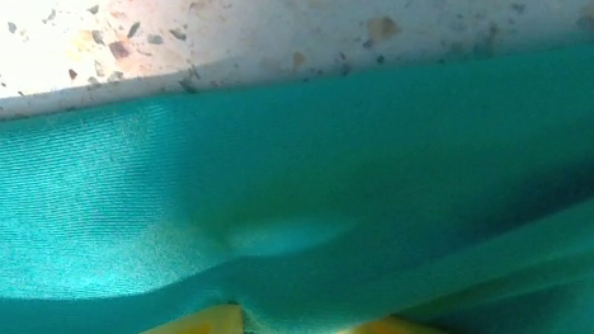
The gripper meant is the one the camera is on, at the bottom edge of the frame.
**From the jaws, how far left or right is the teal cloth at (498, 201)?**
That's 2.7cm to the right.

